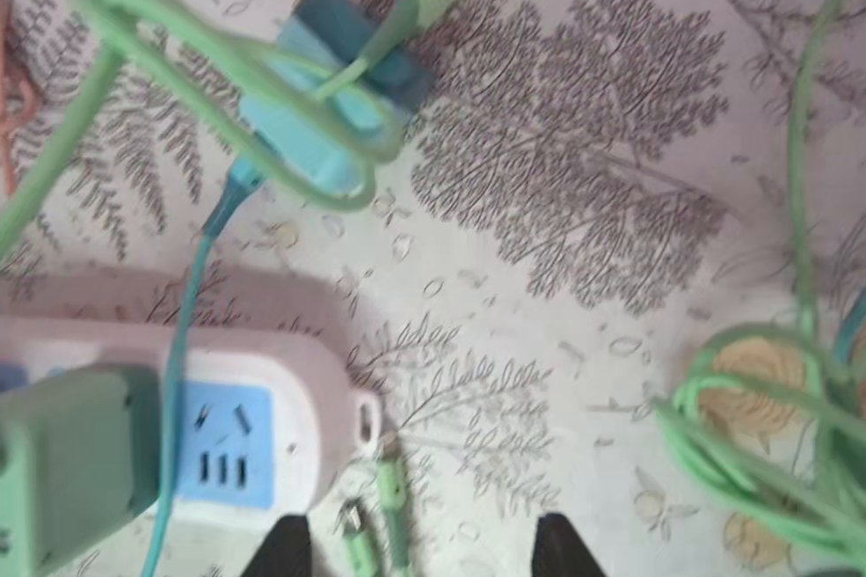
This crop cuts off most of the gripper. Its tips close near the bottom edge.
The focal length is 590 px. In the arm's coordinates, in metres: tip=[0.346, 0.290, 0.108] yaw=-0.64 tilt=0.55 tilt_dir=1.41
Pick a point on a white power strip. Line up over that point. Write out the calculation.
White power strip: pixel (328, 417)
Where the gripper would land: (495, 393)
Offset right in the picture ≈ -0.047 m
Offset up in the picture ≈ -0.004 m
Picture right, in the arm's axes = (cos(yaw), sin(yaw)) = (cos(-0.64), sin(-0.64)) = (0.802, -0.597)
Picture up, in the arm's axes = (-sin(yaw), cos(yaw)) = (0.597, 0.802)
Move = offset right · picture right + offset up · picture up = -0.047 · (0.802, -0.597) + (-0.004) · (0.597, 0.802) = (-0.040, 0.025) m
Goal = tip + move = (0.346, 0.290) + (-0.040, 0.025) = (0.306, 0.315) m
Distance to move = √((-0.040)² + 0.025²) = 0.047 m
Lined up before the move (within 0.02 m)? 0.047 ≥ 0.02, so no
